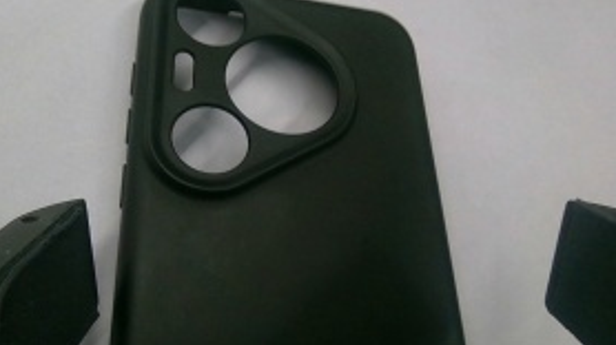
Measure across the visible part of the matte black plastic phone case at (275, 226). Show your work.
Real size ≈ 7.6 cm
Edges: (122, 226), (442, 226)
Size in pixels = 442 - 122 = 320 px
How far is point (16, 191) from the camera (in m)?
0.11
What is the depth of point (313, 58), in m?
0.13
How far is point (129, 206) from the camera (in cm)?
10.3
